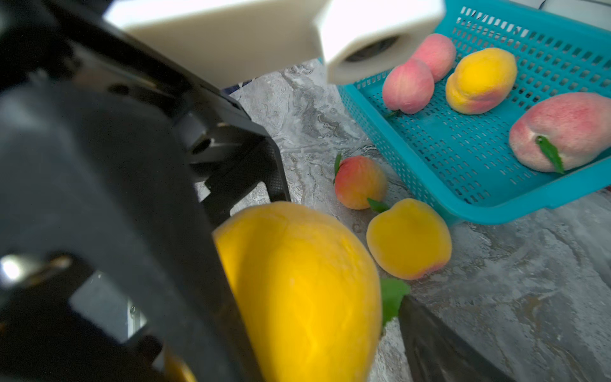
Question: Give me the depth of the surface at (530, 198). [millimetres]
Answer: 165 millimetres

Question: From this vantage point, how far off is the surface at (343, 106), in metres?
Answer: 0.433 metres

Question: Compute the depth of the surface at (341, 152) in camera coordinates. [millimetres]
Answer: 372 millimetres

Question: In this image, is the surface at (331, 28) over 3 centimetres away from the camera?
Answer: yes

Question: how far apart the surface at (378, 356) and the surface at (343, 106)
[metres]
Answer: 0.380 metres

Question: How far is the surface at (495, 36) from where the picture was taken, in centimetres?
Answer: 31.9 centimetres

